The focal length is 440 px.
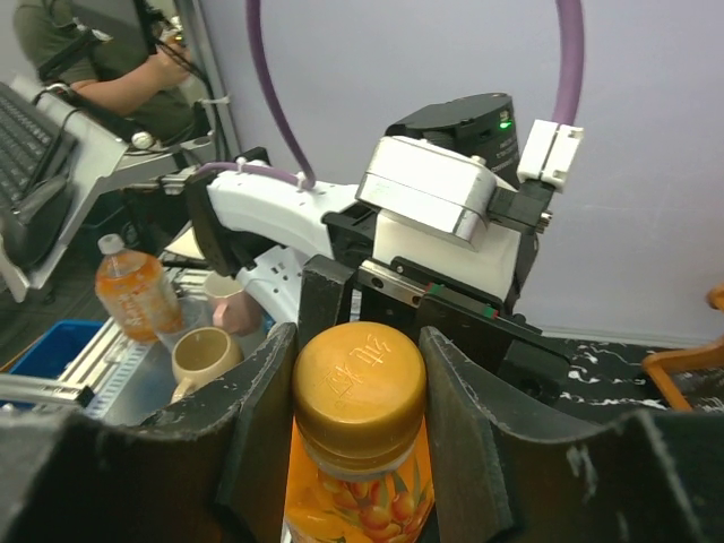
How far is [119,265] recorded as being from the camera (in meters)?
0.696

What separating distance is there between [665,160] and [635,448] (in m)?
0.680

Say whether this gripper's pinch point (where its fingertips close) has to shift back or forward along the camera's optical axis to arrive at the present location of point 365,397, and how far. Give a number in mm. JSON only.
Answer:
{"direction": "back", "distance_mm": 37}

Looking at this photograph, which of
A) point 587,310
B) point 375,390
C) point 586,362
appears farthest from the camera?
point 587,310

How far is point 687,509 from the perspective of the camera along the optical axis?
29mm

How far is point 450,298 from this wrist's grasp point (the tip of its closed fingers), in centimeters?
4.5

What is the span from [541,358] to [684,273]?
67.7cm

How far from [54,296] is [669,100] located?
2.506 m

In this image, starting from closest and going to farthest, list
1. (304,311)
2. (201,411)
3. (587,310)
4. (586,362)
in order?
(201,411) → (304,311) → (586,362) → (587,310)

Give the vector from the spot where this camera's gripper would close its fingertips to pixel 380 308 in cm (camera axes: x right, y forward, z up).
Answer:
(0.8, 5.5, 0.5)

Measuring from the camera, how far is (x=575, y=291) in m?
0.742

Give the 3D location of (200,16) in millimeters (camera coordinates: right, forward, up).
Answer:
(-213, 562, 333)

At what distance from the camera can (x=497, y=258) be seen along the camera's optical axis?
17.0 cm

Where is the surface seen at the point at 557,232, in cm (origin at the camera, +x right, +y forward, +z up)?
(29.2, 67.7, 6.7)

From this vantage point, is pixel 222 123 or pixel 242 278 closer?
pixel 242 278

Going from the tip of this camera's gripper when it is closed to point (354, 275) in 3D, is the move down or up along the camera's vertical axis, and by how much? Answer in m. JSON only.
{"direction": "up", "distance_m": 0.020}

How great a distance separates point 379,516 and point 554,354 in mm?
82

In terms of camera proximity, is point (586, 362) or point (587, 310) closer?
point (586, 362)

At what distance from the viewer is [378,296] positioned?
20.0 centimetres

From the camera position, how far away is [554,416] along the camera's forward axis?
0.242 ft

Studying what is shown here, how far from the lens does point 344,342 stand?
12.5cm

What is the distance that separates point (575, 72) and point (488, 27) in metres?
0.458

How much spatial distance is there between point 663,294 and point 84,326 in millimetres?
1488

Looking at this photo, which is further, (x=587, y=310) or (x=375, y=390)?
(x=587, y=310)

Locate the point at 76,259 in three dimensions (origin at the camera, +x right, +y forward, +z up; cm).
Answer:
(-156.3, 236.3, 9.0)

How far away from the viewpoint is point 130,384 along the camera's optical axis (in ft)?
2.364

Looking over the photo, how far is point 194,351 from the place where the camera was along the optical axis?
2.181ft
